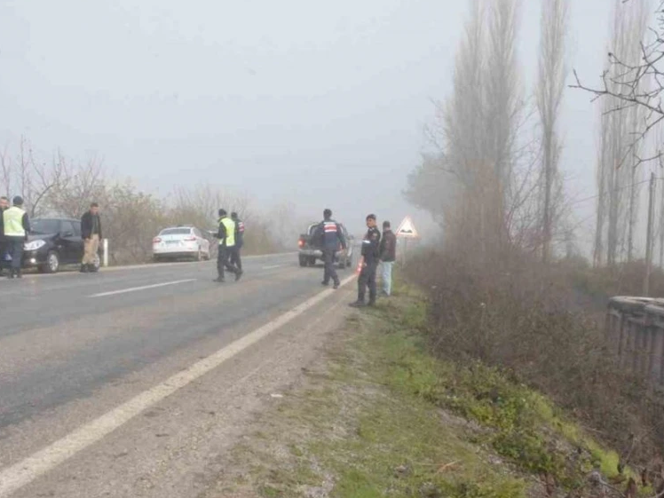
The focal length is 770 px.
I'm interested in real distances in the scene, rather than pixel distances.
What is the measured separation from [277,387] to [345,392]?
0.63m

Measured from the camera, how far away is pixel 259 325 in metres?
10.6

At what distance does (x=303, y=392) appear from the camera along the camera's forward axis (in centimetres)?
648

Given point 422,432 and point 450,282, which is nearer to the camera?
point 422,432

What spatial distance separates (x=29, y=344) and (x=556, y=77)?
2872 cm

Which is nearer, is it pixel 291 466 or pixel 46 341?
pixel 291 466

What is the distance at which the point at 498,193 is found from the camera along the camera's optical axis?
23914 mm

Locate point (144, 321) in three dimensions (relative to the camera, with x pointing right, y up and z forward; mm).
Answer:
(-2416, -943, 10157)

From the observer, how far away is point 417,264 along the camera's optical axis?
27368mm

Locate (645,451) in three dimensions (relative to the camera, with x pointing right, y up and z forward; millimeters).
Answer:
(3634, -2349, 8619)

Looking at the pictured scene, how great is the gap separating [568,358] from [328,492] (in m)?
6.31

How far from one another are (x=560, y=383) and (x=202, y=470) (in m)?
6.10

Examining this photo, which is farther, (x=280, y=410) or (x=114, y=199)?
(x=114, y=199)

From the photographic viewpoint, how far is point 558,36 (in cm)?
3223

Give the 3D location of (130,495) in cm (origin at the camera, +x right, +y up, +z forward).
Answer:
(-98, -120, 383)

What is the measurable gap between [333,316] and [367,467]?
7570 mm

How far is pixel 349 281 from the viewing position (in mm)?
20703

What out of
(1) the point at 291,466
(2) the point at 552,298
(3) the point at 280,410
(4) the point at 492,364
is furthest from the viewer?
(2) the point at 552,298

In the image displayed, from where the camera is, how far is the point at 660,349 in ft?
41.7

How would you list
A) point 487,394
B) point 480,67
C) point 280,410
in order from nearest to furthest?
point 280,410 < point 487,394 < point 480,67

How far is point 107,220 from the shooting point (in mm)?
33474

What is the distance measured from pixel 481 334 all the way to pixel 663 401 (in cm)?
424

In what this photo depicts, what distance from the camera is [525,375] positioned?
29.3 feet
